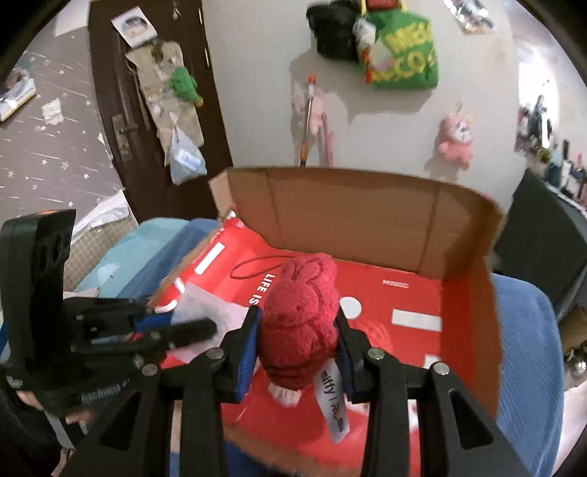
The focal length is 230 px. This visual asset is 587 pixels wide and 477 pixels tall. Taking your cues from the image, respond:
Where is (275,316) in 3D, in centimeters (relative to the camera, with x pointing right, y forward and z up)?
(-0.8, 9.7, -2.7)

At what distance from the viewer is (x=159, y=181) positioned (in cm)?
103.2

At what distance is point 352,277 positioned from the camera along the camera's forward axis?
11.57 inches

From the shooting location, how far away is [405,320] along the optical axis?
23.3 cm

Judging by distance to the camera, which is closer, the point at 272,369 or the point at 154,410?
the point at 154,410

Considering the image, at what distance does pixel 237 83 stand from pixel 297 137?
0.543m

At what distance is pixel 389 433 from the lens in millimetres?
41

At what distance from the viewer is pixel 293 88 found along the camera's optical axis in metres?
0.963

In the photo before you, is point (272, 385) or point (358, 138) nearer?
point (272, 385)

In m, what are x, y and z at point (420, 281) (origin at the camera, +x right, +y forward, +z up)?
(0.172, 0.268, -0.036)

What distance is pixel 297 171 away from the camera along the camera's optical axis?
25.8 centimetres

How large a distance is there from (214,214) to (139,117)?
2.765 ft

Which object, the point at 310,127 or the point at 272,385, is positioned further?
the point at 310,127

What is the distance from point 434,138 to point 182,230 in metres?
1.095

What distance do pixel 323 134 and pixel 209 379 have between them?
1183 mm

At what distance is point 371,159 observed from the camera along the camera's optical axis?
1.047m

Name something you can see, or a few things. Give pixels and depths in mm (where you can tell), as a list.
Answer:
- red plush toy (301, 323): 92 mm
- green bag (404, 62)
- white tag (332, 407): 84 mm

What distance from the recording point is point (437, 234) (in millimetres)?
227
